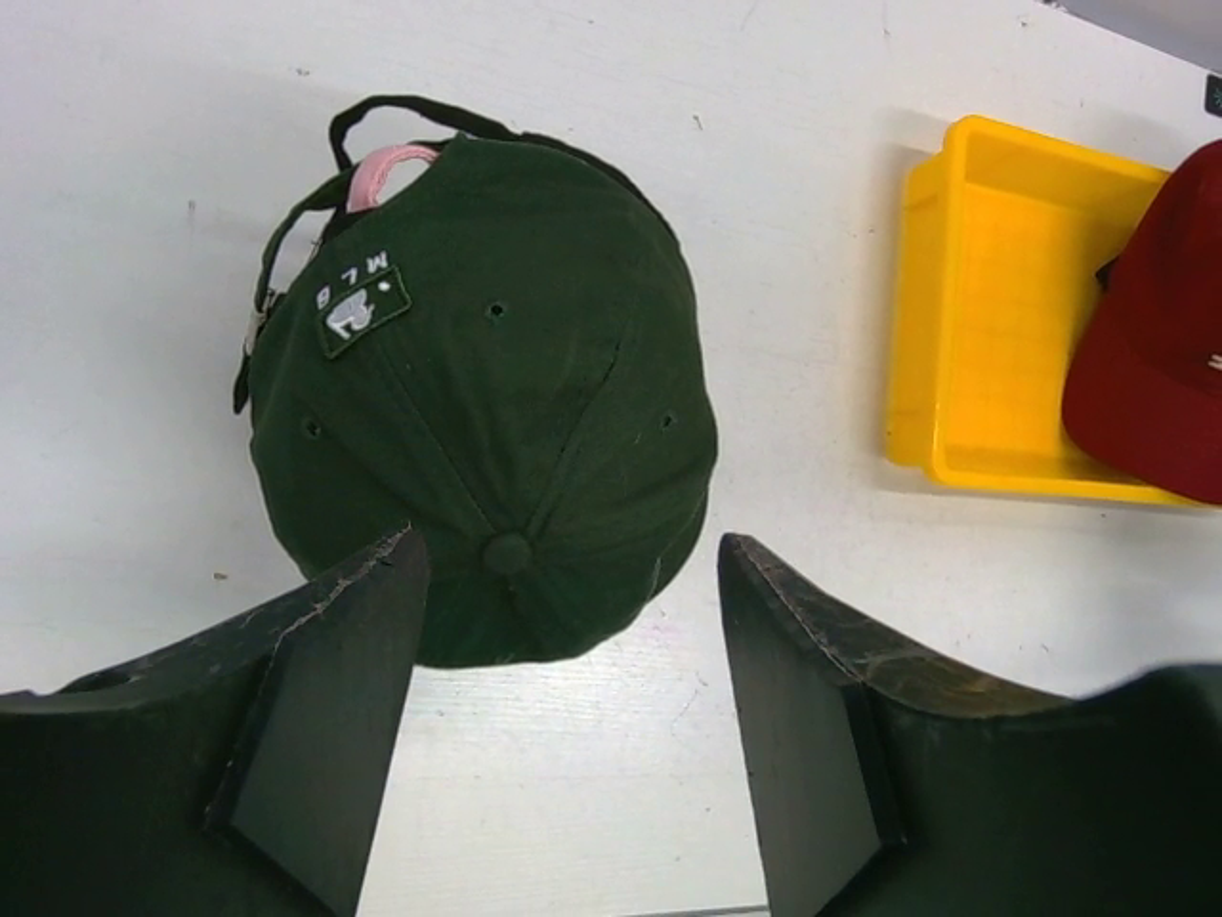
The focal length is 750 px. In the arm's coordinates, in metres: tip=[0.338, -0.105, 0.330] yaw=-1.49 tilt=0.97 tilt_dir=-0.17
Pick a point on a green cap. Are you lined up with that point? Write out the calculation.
Green cap: at (478, 373)
Where the gripper would land, going straight down: (489, 532)
Error right in the picture: about -0.005 m
Error up in the picture: about 0.047 m
Picture right, in the arm's axes = (cos(yaw), sin(yaw)) = (cos(-1.49), sin(-1.49)) = (0.081, -0.997)
Picture up, in the arm's axes = (-sin(yaw), cos(yaw)) = (0.997, 0.081)
Move = error right * picture right + error up * picture up = -0.005 * (0.081, -0.997) + 0.047 * (0.997, 0.081) = (0.046, 0.009) m
New position = tip + move = (0.338, -0.105) + (0.046, 0.009) = (0.384, -0.096) m
Length of the move = sqrt(0.046^2 + 0.009^2) = 0.047 m
Lined up (within 0.02 m)? 0.047 >= 0.02, so no
